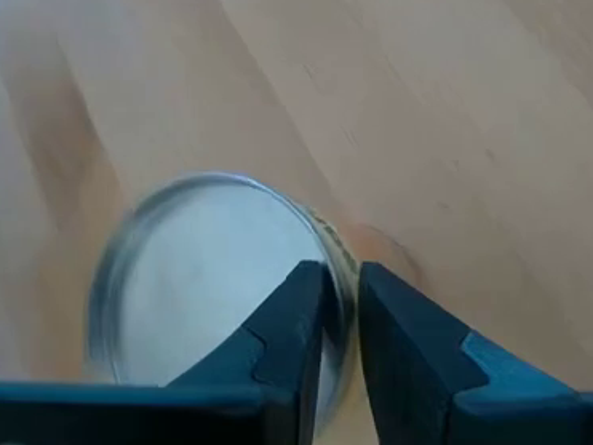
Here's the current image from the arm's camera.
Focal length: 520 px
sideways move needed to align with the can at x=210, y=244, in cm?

left: 2.9

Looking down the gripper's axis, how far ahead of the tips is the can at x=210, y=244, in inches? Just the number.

0.6

